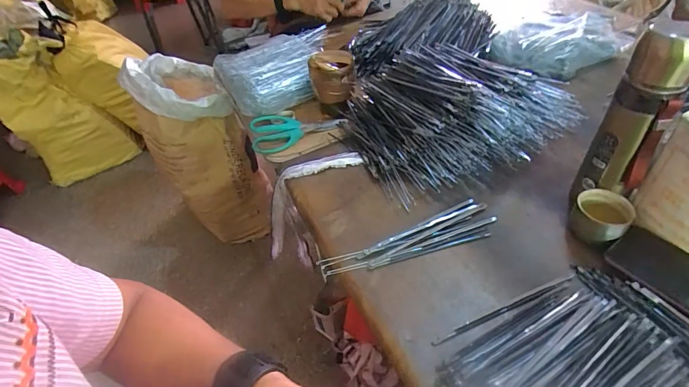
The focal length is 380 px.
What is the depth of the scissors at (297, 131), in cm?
72.5
